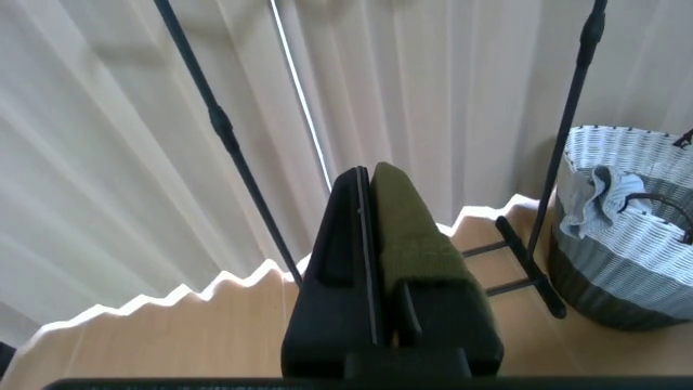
| which farther point column 177, row 96 vs point column 525, row 276 | Point column 525, row 276 |
| depth to point column 61, row 122 | 84.2 centimeters |
| point column 125, row 196 ↔ point column 177, row 96 distance | 37.7 centimeters |
| straight-line distance point column 345, row 164 to point column 525, row 276 | 70.1 centimeters |
| point column 546, row 364 to point column 521, row 78 straight line | 80.0 centimeters |
